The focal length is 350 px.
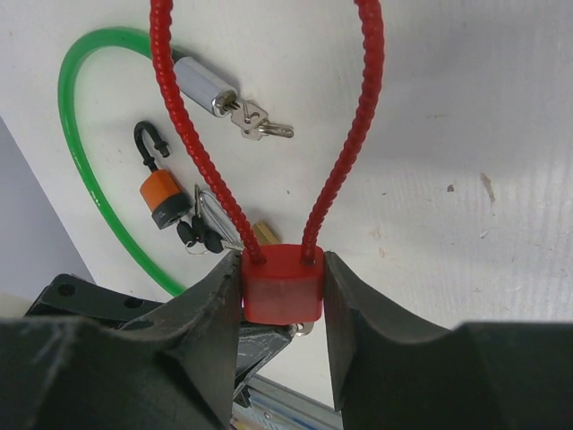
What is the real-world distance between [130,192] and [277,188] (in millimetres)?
208

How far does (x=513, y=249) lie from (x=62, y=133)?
45.4 centimetres

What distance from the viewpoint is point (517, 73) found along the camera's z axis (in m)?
0.135

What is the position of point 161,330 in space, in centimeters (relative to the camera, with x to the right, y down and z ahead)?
(-2.4, 2.2, 6.6)

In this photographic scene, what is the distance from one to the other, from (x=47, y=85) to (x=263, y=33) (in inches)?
11.86

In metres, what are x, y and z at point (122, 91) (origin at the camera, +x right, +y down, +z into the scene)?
(-0.141, -0.106, 0.293)

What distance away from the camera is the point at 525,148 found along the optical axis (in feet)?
0.475

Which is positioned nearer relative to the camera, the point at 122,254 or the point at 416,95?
the point at 416,95

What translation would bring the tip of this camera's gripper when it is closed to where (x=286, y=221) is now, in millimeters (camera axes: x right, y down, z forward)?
(0, -15, 102)

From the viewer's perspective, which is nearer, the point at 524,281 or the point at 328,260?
the point at 328,260

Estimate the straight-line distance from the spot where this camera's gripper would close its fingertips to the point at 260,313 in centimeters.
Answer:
2.5

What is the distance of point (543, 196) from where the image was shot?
0.489 feet

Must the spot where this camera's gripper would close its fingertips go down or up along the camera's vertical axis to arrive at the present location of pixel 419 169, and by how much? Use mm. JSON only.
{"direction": "up", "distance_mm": 42}

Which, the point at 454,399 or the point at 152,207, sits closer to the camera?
the point at 454,399

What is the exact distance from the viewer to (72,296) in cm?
17.3

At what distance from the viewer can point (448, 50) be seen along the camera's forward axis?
144 millimetres

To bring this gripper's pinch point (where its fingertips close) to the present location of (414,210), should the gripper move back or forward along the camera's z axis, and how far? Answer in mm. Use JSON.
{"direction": "forward", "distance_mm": 39}

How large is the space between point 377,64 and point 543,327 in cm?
8.0

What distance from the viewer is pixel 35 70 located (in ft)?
1.200

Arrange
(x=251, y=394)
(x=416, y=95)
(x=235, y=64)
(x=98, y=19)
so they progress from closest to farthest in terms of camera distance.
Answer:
(x=416, y=95)
(x=235, y=64)
(x=98, y=19)
(x=251, y=394)

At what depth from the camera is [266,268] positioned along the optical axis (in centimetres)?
13.5

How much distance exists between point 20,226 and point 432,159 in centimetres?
66.9

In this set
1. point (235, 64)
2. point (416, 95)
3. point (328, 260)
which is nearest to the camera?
point (328, 260)

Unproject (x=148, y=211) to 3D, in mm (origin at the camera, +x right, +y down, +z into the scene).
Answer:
(-148, -6, 368)

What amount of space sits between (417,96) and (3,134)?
2.147ft

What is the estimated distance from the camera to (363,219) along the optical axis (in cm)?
21.1

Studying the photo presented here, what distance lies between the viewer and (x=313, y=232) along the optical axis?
12.7 cm
